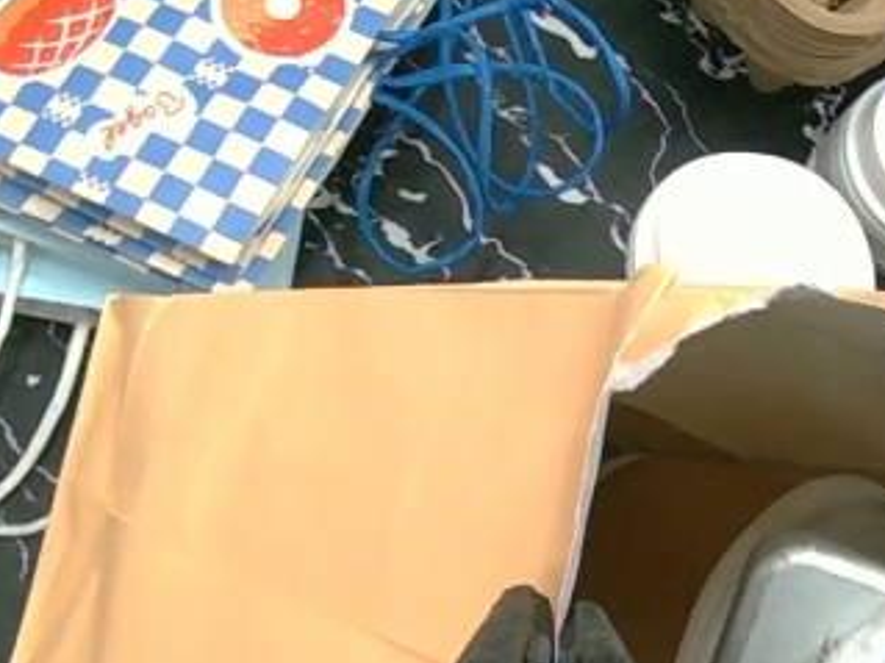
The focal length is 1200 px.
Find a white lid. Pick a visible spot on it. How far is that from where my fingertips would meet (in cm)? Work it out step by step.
Where the fingertips would meet: pixel (553, 617), depth: about 14.9 cm
White lid: pixel (744, 220), depth: about 41.5 cm
Forward = object depth - fingertip depth = 41.5 - 14.9 = 26.6 cm
Right of the fingertips: about 6.2 cm
Down from the fingertips: about -10.5 cm
Straight-line distance = sqrt(forward^2 + right^2 + down^2) = sqrt(26.6^2 + 6.2^2 + (-10.5)^2) = 29.3 cm
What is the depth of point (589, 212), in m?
0.517
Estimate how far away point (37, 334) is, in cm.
45.0
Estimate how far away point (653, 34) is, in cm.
54.8
